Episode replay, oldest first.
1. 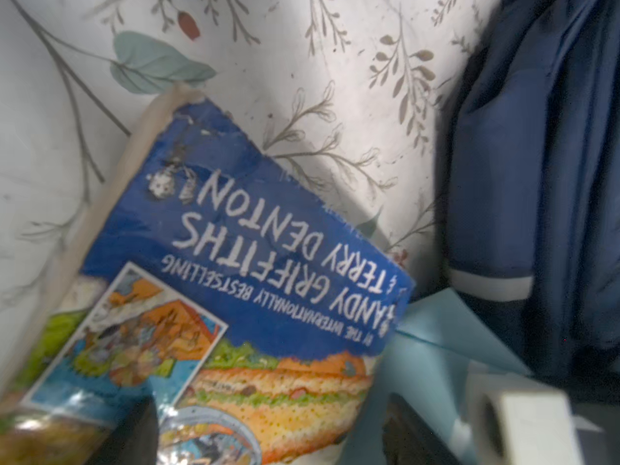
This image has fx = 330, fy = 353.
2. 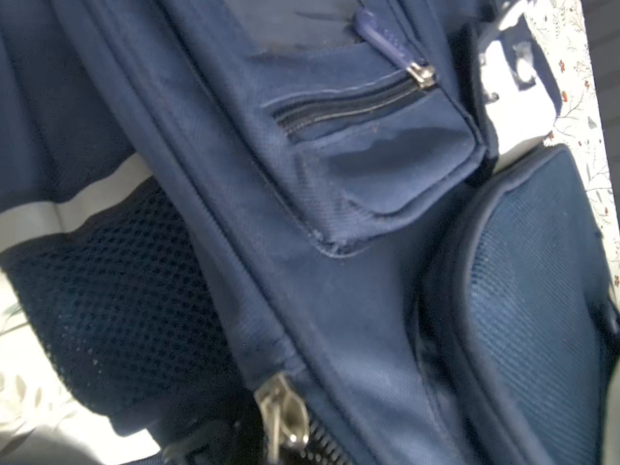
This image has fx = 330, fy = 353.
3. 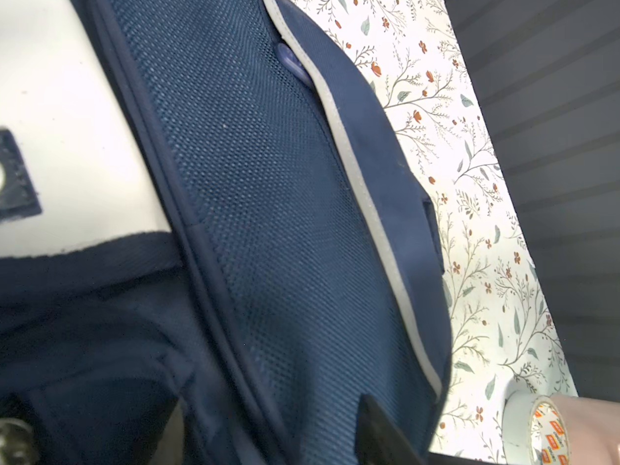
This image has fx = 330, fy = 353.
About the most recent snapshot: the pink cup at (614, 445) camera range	16 in.
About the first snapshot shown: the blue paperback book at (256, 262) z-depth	4 in.
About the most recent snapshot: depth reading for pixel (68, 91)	3 in.
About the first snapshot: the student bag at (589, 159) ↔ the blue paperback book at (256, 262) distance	7 in.
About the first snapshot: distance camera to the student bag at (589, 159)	7 in.
